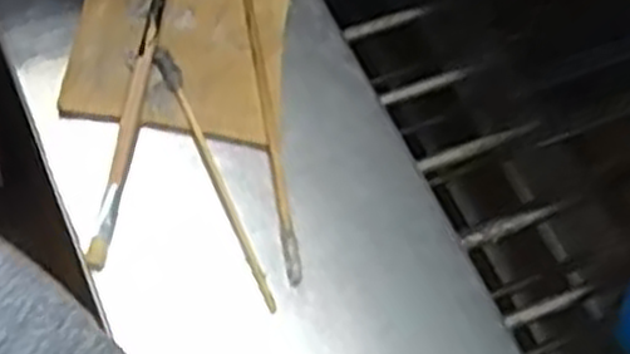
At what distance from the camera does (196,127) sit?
26.18 inches

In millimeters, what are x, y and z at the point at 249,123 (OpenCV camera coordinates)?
(-46, -37, 669)

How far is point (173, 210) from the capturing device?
2.097 feet

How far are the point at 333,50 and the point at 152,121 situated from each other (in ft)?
0.49

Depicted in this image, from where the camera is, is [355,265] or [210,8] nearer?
[355,265]

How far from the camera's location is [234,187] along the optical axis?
654 millimetres

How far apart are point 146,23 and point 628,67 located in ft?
2.13

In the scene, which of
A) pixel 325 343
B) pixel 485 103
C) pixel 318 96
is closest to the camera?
pixel 325 343

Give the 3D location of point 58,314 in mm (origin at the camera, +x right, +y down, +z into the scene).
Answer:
(-92, 49, 339)

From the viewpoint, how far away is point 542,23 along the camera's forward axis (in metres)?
1.08

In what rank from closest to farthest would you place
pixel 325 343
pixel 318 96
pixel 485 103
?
pixel 325 343
pixel 318 96
pixel 485 103

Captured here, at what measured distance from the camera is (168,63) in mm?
673

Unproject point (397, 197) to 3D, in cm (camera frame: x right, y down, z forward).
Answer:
(5.6, 1.4, 66.8)

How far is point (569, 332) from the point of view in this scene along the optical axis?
0.97 metres

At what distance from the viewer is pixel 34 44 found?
68.4cm

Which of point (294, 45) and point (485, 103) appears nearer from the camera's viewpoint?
point (294, 45)

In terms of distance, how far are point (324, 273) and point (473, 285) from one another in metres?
0.10

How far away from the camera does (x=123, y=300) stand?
24.10 inches

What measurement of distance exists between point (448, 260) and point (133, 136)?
0.748ft

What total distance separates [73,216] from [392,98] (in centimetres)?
28.2

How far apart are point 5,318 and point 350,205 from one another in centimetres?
35.6

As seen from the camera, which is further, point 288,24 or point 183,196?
point 288,24

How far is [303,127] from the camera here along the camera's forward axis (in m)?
0.68
